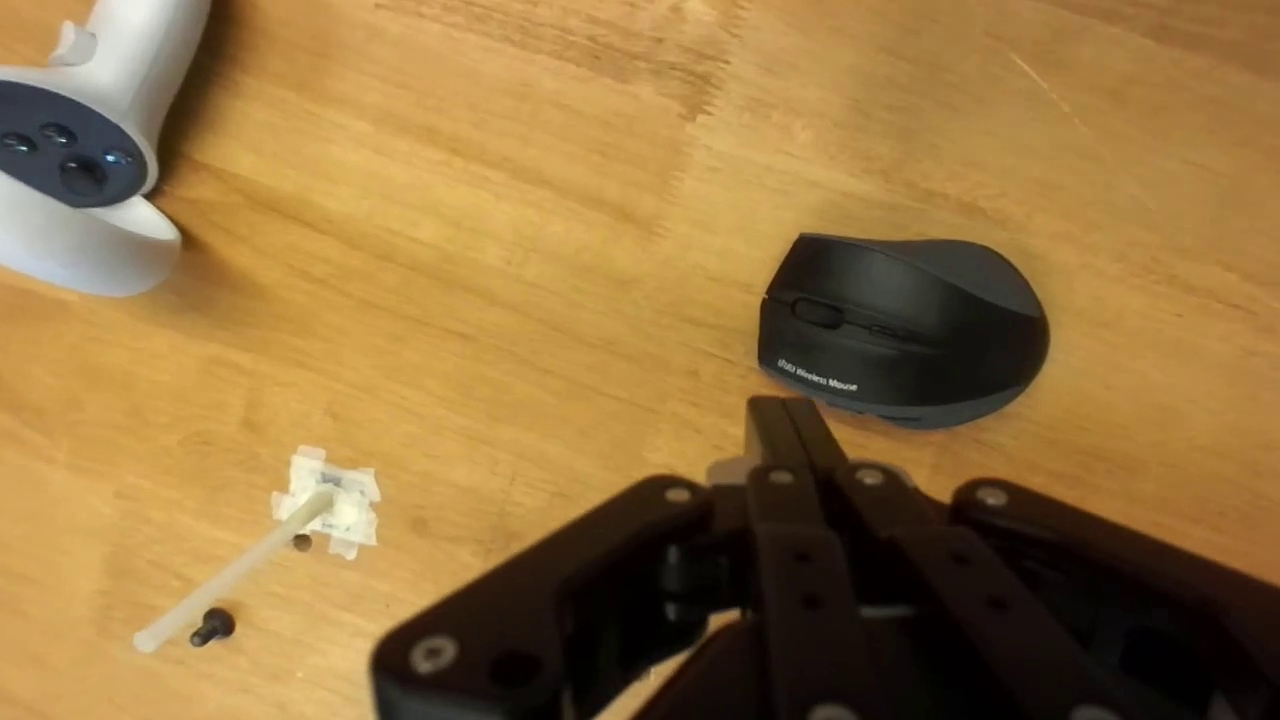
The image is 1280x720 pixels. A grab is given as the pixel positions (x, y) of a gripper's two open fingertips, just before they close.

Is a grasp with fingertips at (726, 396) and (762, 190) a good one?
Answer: No

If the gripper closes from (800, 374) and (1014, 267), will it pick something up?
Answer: No

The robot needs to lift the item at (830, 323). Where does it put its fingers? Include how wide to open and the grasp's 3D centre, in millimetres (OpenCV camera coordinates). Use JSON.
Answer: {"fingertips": [[872, 430], [929, 207]], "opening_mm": 85, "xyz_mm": [96, -15, 273]}

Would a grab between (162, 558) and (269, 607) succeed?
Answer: Yes

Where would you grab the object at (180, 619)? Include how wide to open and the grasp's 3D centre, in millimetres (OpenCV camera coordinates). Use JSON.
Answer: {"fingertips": [[180, 564], [253, 604]], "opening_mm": 29, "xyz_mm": [-149, 77, 256]}

